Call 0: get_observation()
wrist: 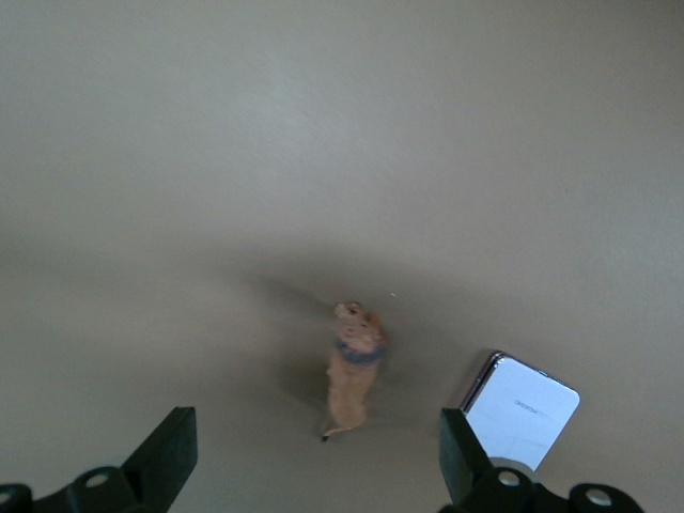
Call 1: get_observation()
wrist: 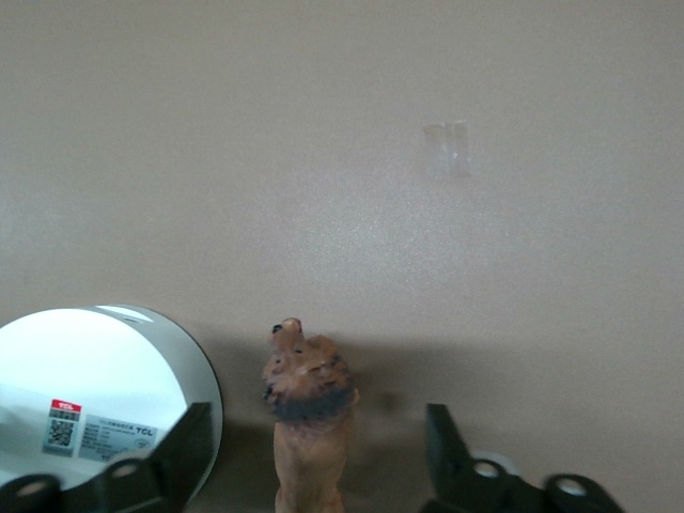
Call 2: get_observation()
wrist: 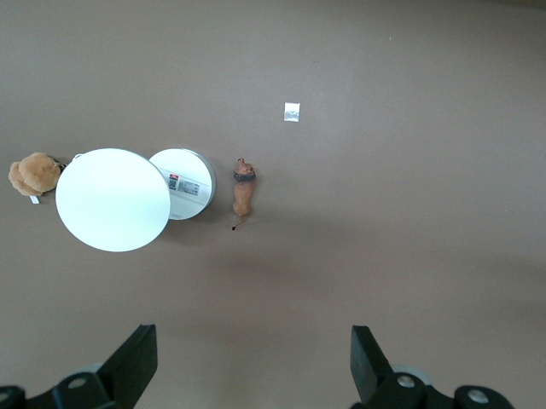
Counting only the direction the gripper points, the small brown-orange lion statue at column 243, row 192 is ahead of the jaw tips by 36.9 cm.
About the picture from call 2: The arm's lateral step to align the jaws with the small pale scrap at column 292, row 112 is 3.7 cm to the right.
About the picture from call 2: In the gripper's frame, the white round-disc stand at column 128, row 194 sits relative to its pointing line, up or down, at 6.0 cm up.
